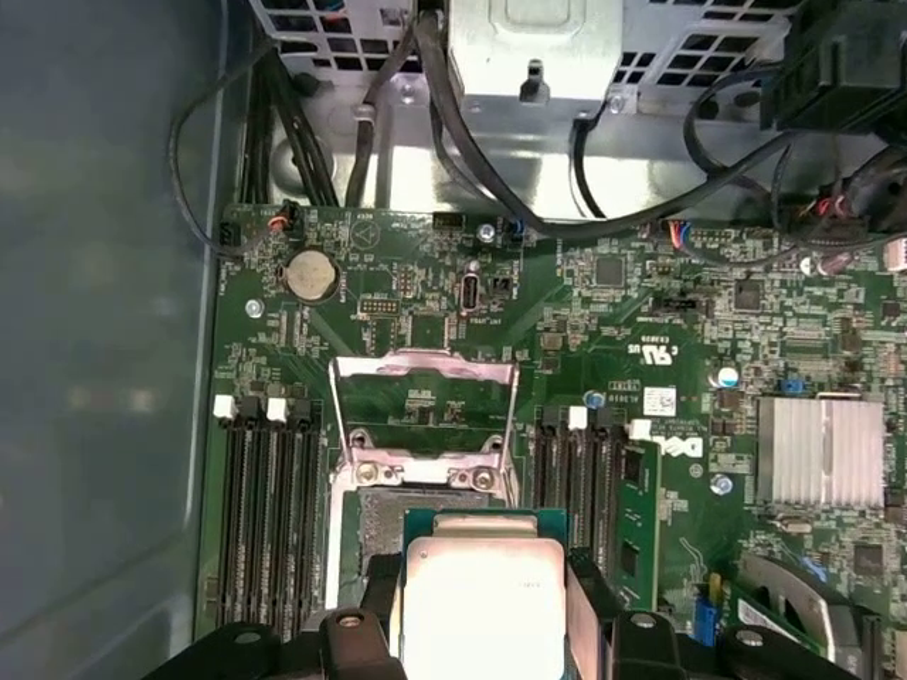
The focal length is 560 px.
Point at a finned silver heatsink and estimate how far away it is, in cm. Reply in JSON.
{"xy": [819, 445], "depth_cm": 21.9}
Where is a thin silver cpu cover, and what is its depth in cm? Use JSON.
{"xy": [483, 595], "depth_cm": 14.2}
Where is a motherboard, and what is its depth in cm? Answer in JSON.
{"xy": [442, 360], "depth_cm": 22.8}
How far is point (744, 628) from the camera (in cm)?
10.5
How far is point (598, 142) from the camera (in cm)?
25.1
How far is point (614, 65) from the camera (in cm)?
15.5
